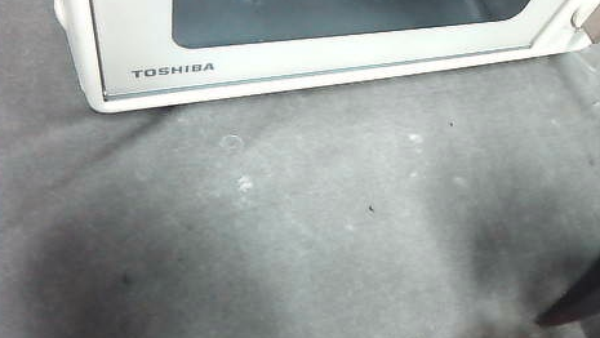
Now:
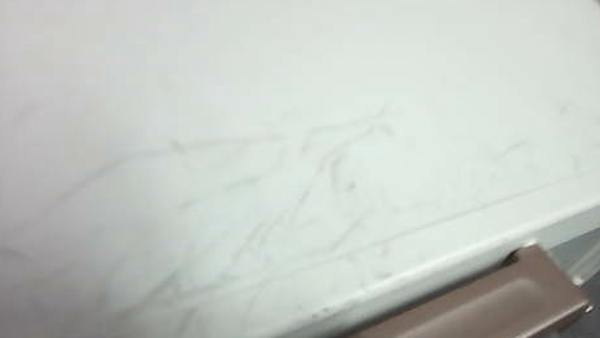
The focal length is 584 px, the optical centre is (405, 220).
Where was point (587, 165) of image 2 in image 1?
out of view
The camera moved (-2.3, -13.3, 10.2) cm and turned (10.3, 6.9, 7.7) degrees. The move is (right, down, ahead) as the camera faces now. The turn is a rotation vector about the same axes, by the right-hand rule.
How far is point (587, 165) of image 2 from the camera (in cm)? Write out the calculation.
Match in image 1: out of view, so can't triangulate
Depth ≈ 21.7 cm
